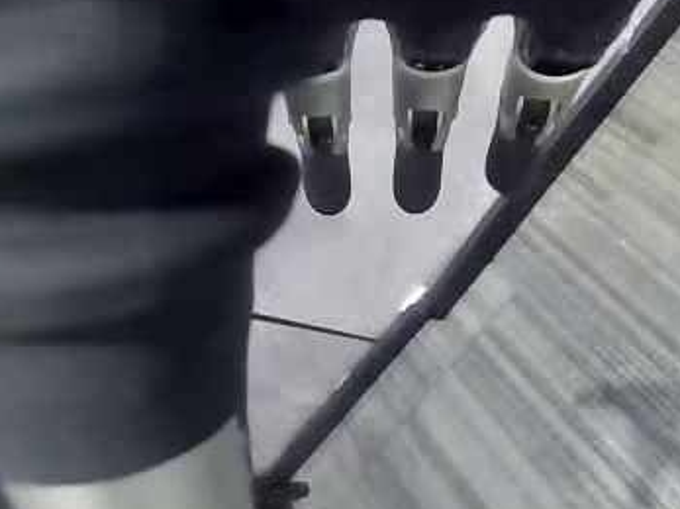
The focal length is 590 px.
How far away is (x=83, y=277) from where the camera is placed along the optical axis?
5.5 centimetres

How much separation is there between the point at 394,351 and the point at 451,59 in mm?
633

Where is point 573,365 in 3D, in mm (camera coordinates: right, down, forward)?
(245, 116, 603)

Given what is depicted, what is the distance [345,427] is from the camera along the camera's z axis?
0.748 meters

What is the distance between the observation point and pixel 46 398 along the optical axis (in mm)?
60

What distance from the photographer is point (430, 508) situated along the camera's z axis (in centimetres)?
65.2

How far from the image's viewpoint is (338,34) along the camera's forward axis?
6.4cm

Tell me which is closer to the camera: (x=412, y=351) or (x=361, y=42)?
(x=361, y=42)

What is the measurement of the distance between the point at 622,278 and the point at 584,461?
0.191 meters

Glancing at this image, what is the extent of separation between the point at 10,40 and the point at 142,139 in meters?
0.011

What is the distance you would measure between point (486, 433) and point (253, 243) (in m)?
0.630

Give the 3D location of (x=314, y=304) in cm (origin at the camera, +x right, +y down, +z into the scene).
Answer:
(-2.6, 5.2, 60.3)

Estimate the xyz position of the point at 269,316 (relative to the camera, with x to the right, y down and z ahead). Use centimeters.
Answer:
(-7.0, 6.2, 58.7)

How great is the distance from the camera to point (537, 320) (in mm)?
639

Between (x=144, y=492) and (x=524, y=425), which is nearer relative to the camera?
(x=144, y=492)

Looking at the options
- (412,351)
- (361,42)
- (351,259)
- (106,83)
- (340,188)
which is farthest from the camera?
(412,351)

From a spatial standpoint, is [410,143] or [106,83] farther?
[410,143]

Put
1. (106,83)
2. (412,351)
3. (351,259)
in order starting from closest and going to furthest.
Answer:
(106,83)
(351,259)
(412,351)

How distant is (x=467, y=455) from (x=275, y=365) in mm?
241

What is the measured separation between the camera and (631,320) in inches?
22.91

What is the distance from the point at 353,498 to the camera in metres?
0.716

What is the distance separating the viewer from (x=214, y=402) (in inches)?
2.70

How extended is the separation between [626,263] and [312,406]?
388mm
